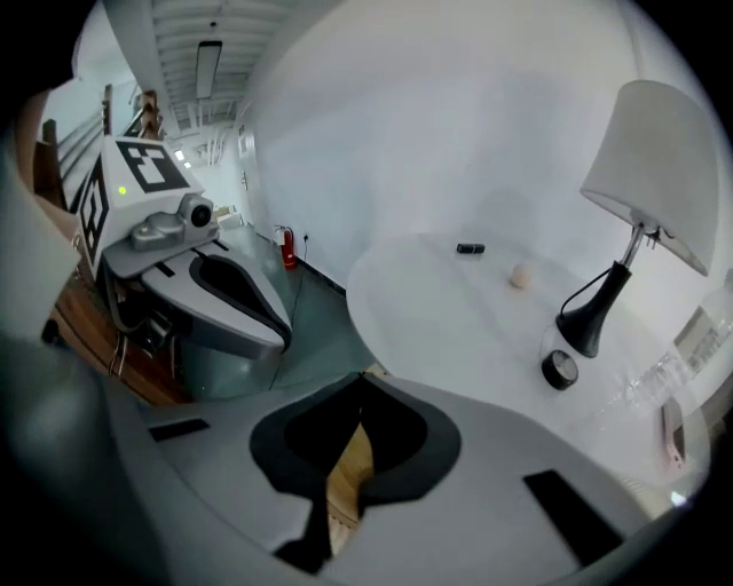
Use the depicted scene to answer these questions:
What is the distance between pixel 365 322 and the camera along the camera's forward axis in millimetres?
221

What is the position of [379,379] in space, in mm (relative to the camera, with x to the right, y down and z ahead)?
(8, 54, 96)

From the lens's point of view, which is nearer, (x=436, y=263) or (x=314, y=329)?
(x=436, y=263)

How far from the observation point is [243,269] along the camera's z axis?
13.2 centimetres

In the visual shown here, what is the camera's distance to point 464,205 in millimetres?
533

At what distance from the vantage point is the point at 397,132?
0.56 meters

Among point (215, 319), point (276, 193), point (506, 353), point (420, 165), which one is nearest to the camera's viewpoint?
point (215, 319)

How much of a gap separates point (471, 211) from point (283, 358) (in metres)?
1.35

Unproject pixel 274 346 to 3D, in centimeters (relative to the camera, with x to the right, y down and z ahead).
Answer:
(-6.1, 3.9, 10.5)

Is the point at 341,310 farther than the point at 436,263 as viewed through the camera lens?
Yes

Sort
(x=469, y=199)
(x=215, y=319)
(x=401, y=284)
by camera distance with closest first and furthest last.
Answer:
(x=215, y=319) → (x=401, y=284) → (x=469, y=199)

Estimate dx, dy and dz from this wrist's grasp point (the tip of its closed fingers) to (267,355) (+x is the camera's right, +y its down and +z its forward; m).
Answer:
(-0.060, -0.007, -0.002)

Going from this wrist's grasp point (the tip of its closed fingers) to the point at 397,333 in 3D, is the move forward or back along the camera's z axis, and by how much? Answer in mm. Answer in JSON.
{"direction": "forward", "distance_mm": 101}

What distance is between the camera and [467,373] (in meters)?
0.16

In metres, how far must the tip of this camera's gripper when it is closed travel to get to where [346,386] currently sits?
0.01

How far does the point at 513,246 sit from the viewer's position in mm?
453

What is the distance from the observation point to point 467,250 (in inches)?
15.09

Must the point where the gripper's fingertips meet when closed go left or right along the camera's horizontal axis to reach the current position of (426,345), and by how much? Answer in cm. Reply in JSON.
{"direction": "right", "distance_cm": 7.9}

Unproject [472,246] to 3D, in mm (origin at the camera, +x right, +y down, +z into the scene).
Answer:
(263, -104, 381)

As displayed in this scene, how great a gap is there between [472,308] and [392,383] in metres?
0.21

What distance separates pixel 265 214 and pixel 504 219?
2.92 metres

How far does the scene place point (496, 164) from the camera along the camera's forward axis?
1.292 ft

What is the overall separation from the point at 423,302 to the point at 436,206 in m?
0.53

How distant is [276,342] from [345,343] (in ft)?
3.76

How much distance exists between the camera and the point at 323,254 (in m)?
1.47

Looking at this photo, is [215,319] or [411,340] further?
[411,340]

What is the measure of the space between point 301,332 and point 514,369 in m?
1.33
